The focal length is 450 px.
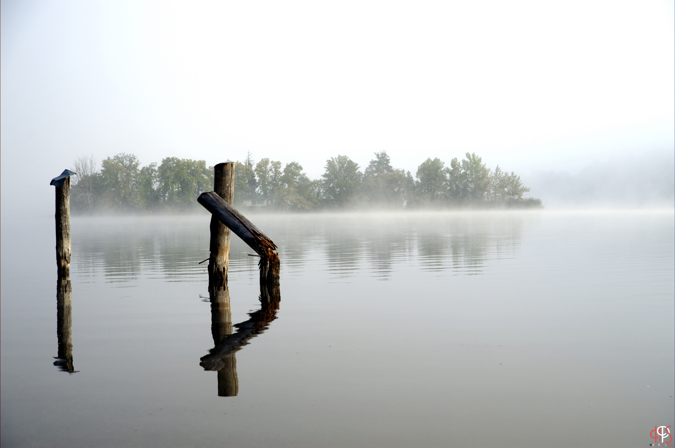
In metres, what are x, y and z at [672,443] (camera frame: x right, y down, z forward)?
(2.72, 1.78, 3.64)

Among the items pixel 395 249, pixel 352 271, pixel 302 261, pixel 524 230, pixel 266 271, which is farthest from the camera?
pixel 524 230

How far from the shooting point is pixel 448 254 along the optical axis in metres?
17.3

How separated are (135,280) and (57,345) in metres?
6.22

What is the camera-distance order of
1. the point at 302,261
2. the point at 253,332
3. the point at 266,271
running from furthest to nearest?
the point at 302,261 > the point at 266,271 > the point at 253,332

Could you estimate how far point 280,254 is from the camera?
1884 centimetres

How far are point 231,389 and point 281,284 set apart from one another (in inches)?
260

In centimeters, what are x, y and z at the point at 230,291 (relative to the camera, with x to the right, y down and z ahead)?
(-245, 154, 1024)

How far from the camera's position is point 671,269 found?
12.5 m

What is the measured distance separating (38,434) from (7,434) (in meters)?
0.28

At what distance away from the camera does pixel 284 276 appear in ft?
40.6

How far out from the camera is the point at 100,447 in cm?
346

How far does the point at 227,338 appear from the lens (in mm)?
6246

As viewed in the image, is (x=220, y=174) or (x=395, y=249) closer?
(x=220, y=174)

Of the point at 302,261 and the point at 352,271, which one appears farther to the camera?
the point at 302,261

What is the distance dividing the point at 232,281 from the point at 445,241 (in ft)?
46.8

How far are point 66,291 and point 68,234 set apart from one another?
2.65 meters

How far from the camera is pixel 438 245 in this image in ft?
68.7

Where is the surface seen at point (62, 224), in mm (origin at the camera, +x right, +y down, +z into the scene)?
(-7506, 17, 12227)

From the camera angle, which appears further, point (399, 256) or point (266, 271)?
point (399, 256)

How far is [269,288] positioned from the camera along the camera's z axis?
970cm

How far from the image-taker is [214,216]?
10.2m

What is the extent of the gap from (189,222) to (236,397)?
66265 millimetres
